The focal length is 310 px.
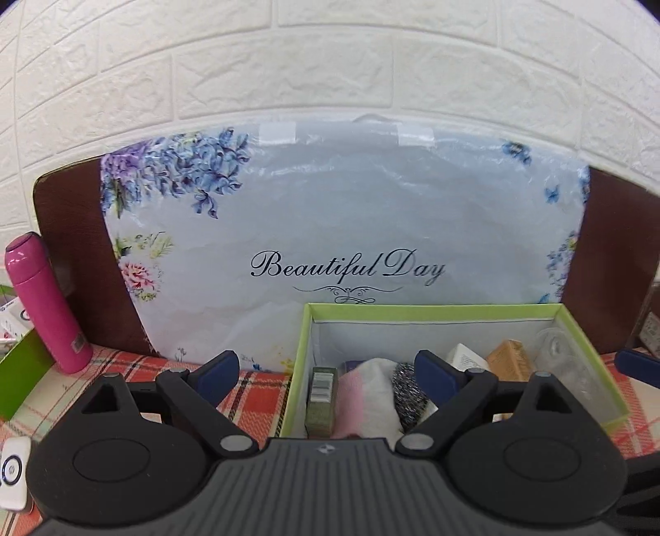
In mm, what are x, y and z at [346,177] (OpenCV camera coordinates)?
(16, -79, 228)

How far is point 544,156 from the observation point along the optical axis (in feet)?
0.669

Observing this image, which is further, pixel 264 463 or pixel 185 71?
pixel 185 71

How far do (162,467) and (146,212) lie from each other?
0.861ft

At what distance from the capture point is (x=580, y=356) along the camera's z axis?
0.704 feet

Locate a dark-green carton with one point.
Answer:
(321, 402)

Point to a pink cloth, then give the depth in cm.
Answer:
[363,400], 24.5 cm

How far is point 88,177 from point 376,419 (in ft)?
1.209

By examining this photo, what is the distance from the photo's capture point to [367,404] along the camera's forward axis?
0.242m

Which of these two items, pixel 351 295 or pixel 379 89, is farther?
pixel 351 295

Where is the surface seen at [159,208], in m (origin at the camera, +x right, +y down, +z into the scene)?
(-0.151, -0.065, 0.245)

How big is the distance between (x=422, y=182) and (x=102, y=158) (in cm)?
30.5

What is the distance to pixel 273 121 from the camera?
0.735 feet

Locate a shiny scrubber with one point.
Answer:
(408, 388)

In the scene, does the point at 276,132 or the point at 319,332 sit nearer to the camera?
the point at 276,132

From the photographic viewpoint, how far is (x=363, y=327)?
0.289 meters

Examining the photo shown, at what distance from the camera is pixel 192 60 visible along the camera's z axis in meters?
0.202

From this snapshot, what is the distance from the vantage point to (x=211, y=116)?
229 mm

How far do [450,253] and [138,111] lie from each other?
324 millimetres

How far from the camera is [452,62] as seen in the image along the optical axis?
0.193 metres
